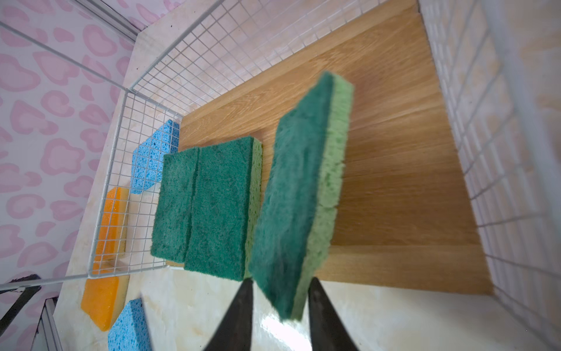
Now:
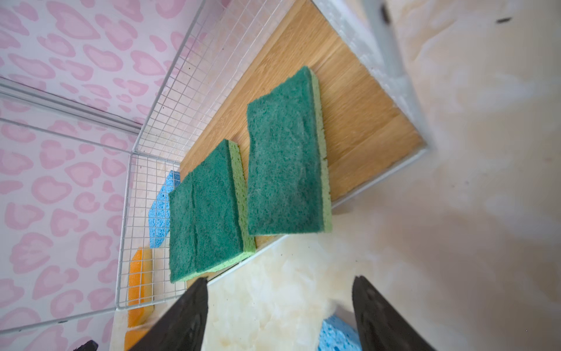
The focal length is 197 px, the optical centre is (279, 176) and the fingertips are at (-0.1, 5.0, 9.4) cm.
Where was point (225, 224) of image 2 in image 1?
[229, 240]
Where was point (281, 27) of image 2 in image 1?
[364, 22]
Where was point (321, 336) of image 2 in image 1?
out of view
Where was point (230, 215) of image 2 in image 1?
[237, 235]
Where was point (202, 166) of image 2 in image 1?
[213, 151]
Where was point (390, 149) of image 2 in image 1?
[451, 275]
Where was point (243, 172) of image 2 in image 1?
[261, 182]
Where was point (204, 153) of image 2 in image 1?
[216, 125]
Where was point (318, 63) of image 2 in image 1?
[399, 110]
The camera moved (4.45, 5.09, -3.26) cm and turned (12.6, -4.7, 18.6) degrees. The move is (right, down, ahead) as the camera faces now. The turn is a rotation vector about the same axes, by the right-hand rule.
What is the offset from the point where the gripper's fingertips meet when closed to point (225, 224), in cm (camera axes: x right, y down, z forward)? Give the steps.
Match in image 1: (229, 240)
Lens distortion: small
Without the rotation = (229, 240) rotated by (-12.6, 4.7, -18.6) degrees = (274, 302)
Parallax in y = 302 - 224 = 78 px
Pixels from centre = 302 - 176 = 126 px
Depth = (focal length * move down - pixels from centre * move ahead) / parallax = (197 * 5.09 - 126 * (-3.26)) / 78 = (1002.73 - (-410.76)) / 78 = 1413.49 / 78 = 18.1 cm
Right of the camera ~ -4.9 cm
Down from the camera ~ 4.2 cm
From the fingertips = (right, down, depth) - fingertips = (-4.9, 4.2, 18.1) - (-0.1, 5.0, 9.4) = (-4.8, -0.8, 8.7) cm
If I closed now, would that point be between the fingertips? no
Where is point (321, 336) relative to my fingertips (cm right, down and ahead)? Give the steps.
Match in image 1: out of view, so can't triangulate
Depth ~ 12.5 cm
Right of the camera ~ 2.7 cm
Down from the camera ~ 9.5 cm
From the fingertips = (right, down, depth) - fingertips = (2.7, 9.5, 12.5) - (-0.1, 5.0, 9.4) = (2.8, 4.5, 3.1) cm
If I closed now, would that point be between the fingertips? no
